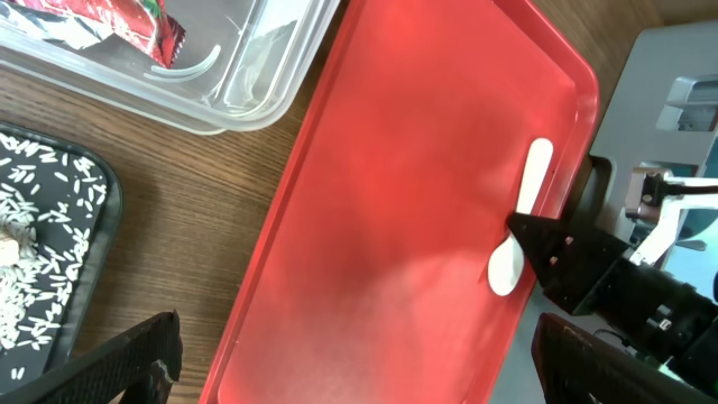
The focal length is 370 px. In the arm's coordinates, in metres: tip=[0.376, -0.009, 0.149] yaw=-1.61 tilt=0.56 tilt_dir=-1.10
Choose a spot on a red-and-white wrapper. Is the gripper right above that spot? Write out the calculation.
Red-and-white wrapper: pixel (123, 17)
Going straight down, the gripper lands at: (236, 212)
Offset right in the picture: about -0.051 m
Offset up in the picture: about 0.100 m
Picture right, in the arm's axes = (cos(yaw), sin(yaw)) = (cos(-1.61), sin(-1.61)) = (-0.039, -0.999)
Picture up, in the arm's axes = (-sin(yaw), cos(yaw)) = (0.999, -0.039)
Move = offset right * picture right + offset up * picture up = -0.051 * (-0.039, -0.999) + 0.100 * (0.999, -0.039) = (0.102, 0.047) m
New position = tip + move = (0.376, -0.009) + (0.102, 0.047) = (0.478, 0.038) m
Length of the move = sqrt(0.102^2 + 0.047^2) = 0.112 m
Lined up (within 0.02 m)? 0.112 >= 0.02, so no
